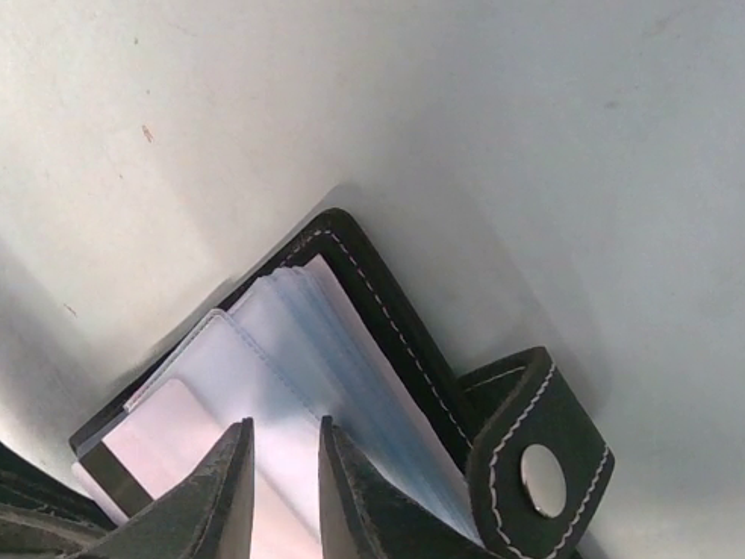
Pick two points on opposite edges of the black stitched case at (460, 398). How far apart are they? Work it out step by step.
Real size ≈ 7.4 cm
Endpoints: (287, 242), (591, 516)
Apparent size = √((591 - 287)² + (516 - 242)²) = 409 px
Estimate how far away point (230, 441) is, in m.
0.129
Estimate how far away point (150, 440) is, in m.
0.194
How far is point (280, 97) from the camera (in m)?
0.122
